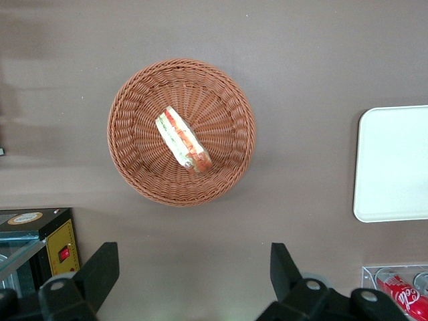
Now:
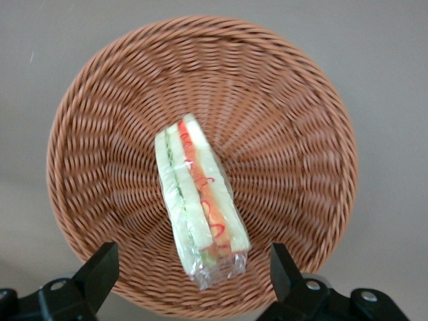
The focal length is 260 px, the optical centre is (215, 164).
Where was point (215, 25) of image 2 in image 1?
[169, 63]
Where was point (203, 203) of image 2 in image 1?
[182, 139]
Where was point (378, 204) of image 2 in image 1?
[276, 128]
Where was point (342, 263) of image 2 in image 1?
[267, 163]
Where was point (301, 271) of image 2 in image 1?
[240, 166]
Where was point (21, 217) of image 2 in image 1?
[96, 183]
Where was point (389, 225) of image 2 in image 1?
[285, 137]
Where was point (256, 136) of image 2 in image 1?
[204, 108]
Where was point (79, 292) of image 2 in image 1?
on the gripper
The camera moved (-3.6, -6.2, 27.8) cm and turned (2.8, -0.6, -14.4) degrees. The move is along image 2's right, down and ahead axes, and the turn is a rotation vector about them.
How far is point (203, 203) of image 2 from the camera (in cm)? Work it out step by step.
In image 1: (182, 139)
Lens distortion: small
With the camera's turn undone = (182, 139) rotated by (-2.8, 0.6, 14.4) degrees = (190, 145)
Shift in y = 145 - 203 = -58 px
Pixels from centre = 145 - 164 = -19 px
Depth = (focal length * move down - pixels from centre * move ahead) / shift = (260 * (-6.2) - (-19) * 27.8) / (-58) = (-1612 - (-528.2)) / (-58) = -1083.8 / (-58) = 18.7 cm
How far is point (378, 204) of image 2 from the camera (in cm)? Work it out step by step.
In image 1: (276, 128)
Lens distortion: small
With the camera's turn undone = (276, 128) rotated by (-2.8, 0.6, 14.4) degrees = (284, 157)
Shift in x = 284 - 378 = -94 px
Pixels from centre = 284 - 215 = 69 px
Depth = (focal length * move right - pixels from centre * move ahead) / shift = (260 * (-3.6) - 69 * 27.8) / (-94) = (-936 - 1918.2) / (-94) = -2854.2 / (-94) = 30.4 cm
